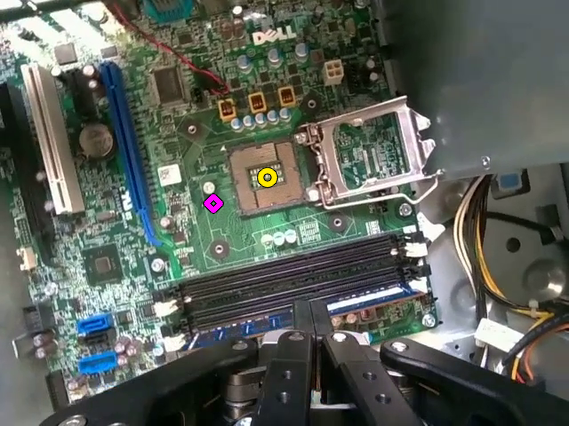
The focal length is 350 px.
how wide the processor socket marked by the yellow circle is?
1.6 inches
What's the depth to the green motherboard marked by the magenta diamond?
8.5 inches
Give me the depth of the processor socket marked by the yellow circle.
8.5 inches
